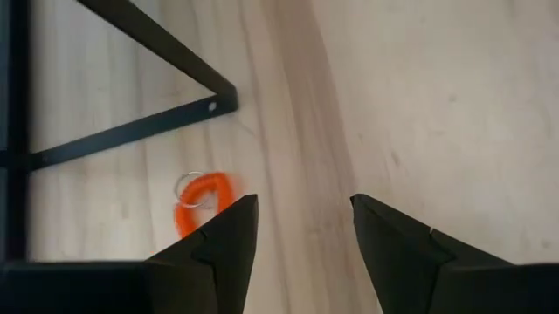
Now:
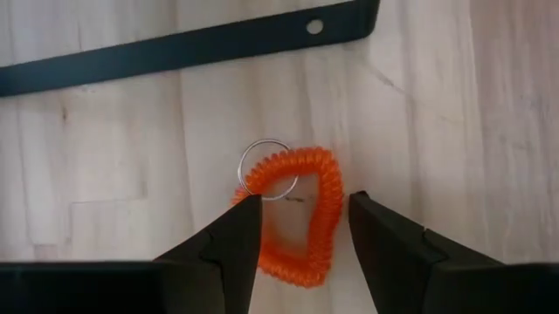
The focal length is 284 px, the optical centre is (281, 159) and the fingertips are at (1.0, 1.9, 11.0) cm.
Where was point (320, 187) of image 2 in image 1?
[219, 198]
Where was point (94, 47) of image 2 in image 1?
[100, 130]
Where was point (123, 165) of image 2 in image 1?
[114, 202]
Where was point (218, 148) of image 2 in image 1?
[165, 182]
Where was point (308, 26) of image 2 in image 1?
[209, 106]
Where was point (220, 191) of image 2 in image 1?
[167, 208]
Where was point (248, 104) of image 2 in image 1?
[180, 153]
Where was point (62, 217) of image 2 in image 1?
[79, 238]
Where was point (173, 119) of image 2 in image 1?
[142, 168]
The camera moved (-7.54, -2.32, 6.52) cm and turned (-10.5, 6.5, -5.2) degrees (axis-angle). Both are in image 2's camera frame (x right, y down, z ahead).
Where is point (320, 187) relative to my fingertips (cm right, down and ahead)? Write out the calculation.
Same point in image 1: (219, 198)
Lens distortion: small
Without the rotation = (219, 198) rotated by (10.5, -6.5, 5.2) degrees = (184, 139)
Disparity in x = 184 - 320 = -136 px
Pixels from centre = 184 - 281 = -97 px
Depth = (focal length · move right - pixels from centre · move ahead) / disparity = (284 · (-7.54) - (-97) · 6.52) / (-136) = (-2141.36 - (-632.44)) / (-136) = -1508.92 / (-136) = 11.1 cm
Right of the camera = (x - centre x) · depth / focal length = (320 - 281) · 11.1 / 284 = 1.5 cm
Down from the camera = (y - centre y) · depth / focal length = (187 - 159) · 11.1 / 284 = 1.1 cm
From the fingertips = (right, down, depth) - fingertips = (1.5, 1.1, 11.1) - (1.0, 1.9, 11.0) = (0.5, -0.8, 0.1) cm
Between the fingers? yes
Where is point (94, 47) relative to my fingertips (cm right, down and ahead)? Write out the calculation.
Same point in image 1: (100, 130)
Lens distortion: small
Without the rotation = (100, 130) rotated by (10.5, -6.5, 5.2) degrees = (48, 50)
Disparity in x = 48 - 94 = -46 px
Pixels from centre = 48 - 281 = -233 px
Depth = (focal length · move right - pixels from centre · move ahead) / disparity = (284 · (-7.54) - (-233) · 6.52) / (-46) = (-2141.36 - (-1519.16)) / (-46) = -622.2 / (-46) = 13.5 cm
Right of the camera = (x - centre x) · depth / focal length = (94 - 281) · 13.5 / 284 = -8.9 cm
Down from the camera = (y - centre y) · depth / focal length = (47 - 159) · 13.5 / 284 = -5.3 cm
From the fingertips = (right, down, depth) - fingertips = (-8.9, -5.3, 13.5) - (1.0, 1.9, 11.0) = (-9.9, -7.2, 2.5) cm
Between the fingers? no
